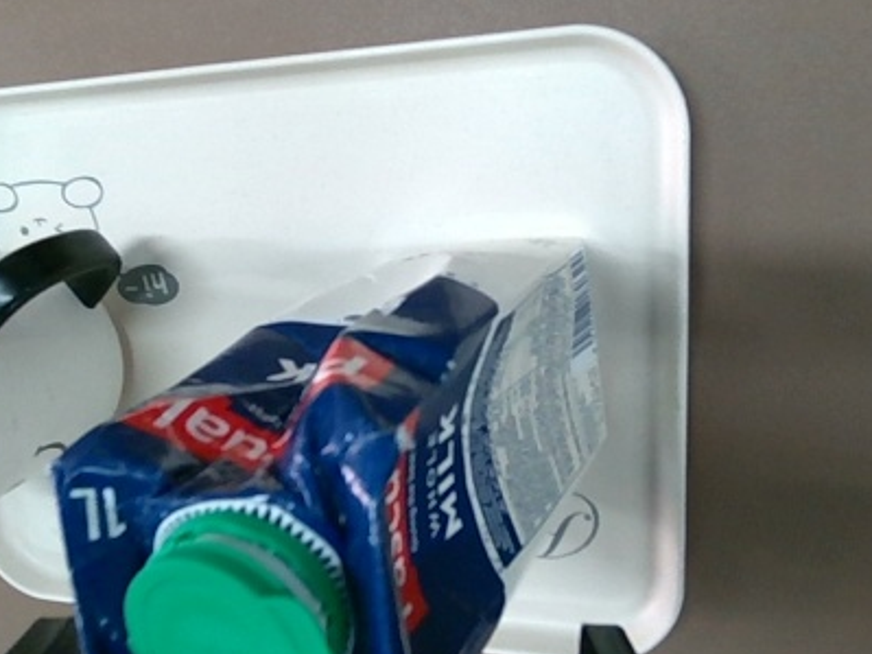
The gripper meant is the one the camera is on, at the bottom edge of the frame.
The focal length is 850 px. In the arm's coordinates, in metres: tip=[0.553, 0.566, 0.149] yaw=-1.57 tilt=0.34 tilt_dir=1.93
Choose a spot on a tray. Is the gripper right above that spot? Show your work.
Tray: pixel (348, 138)
Going straight down, the gripper lands at: (338, 646)
Gap right in the picture ~ -0.053 m
Gap up in the picture ~ 0.095 m
Picture right, in the arm's axes = (cos(yaw), sin(yaw)) = (cos(-1.57), sin(-1.57)) = (0.001, -1.000)
Picture up, in the arm's axes = (-sin(yaw), cos(yaw)) = (1.000, 0.001)
Move = gap right * picture right + gap up * picture up = -0.053 * (0.001, -1.000) + 0.095 * (1.000, 0.001) = (0.095, 0.053) m
Target = tip + move = (0.553, 0.566) + (0.095, 0.053) = (0.648, 0.619) m
Length of the move = sqrt(0.095**2 + 0.053**2) = 0.109 m
Lined up (within 0.02 m)? 0.109 >= 0.02, so no
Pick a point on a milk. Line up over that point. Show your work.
Milk: pixel (326, 534)
Going straight down, the gripper lands at: (338, 646)
Gap right in the picture ~ 0.015 m
Gap up in the picture ~ 0.044 m
Picture right, in the arm's axes = (cos(yaw), sin(yaw)) = (cos(-1.57), sin(-1.57)) = (0.001, -1.000)
Picture up, in the arm's axes = (-sin(yaw), cos(yaw)) = (1.000, 0.001)
Move = gap right * picture right + gap up * picture up = 0.015 * (0.001, -1.000) + 0.044 * (1.000, 0.001) = (0.044, -0.015) m
Target = tip + move = (0.553, 0.566) + (0.044, -0.015) = (0.597, 0.551) m
Length of the move = sqrt(0.044**2 + (-0.015)**2) = 0.046 m
Lined up to begin with (within 0.02 m)? 0.046 >= 0.02, so no
